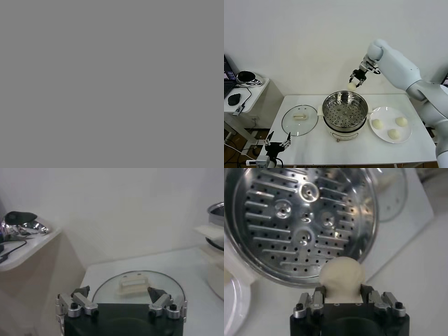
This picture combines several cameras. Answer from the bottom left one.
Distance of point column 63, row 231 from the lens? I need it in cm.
68.3 centimetres or so.
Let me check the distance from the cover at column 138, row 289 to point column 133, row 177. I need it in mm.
My estimate is 422 millimetres.
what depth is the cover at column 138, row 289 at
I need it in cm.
Approximately 44.4 centimetres.
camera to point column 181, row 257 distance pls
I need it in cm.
Looks like 60.9 centimetres.
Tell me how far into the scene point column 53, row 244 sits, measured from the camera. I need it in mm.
That's 706 millimetres.
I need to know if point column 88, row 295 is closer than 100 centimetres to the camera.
Yes.
